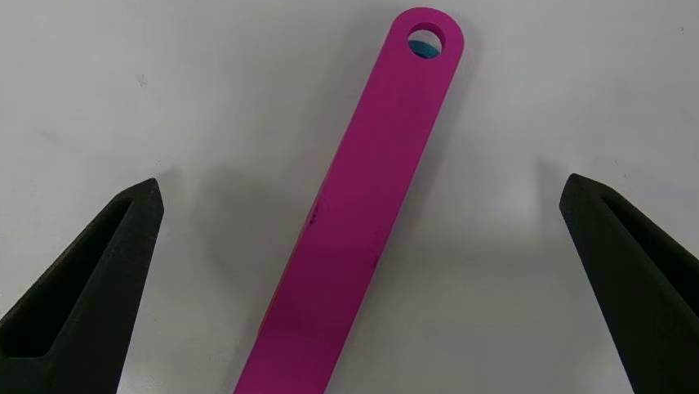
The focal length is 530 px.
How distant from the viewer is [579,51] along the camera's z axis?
6.41 inches

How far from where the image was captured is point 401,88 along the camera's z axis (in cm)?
14.1

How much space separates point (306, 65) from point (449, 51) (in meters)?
0.04

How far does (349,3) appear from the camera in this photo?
159 mm

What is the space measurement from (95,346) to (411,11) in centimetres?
11.2

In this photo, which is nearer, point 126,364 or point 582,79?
point 126,364

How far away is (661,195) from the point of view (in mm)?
157

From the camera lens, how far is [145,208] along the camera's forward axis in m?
0.12

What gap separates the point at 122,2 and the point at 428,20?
0.288ft

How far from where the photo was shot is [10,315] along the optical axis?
80 mm

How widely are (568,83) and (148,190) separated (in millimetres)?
122

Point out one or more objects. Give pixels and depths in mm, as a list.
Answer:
- separate pink strip (339,253): 131 mm

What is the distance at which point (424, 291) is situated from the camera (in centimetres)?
14.6

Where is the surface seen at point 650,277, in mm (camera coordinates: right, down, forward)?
(52, 14, 95)

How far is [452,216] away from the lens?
15.0cm

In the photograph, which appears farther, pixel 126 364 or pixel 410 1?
pixel 410 1

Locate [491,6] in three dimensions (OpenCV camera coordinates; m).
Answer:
(0.042, -0.056, 0.163)
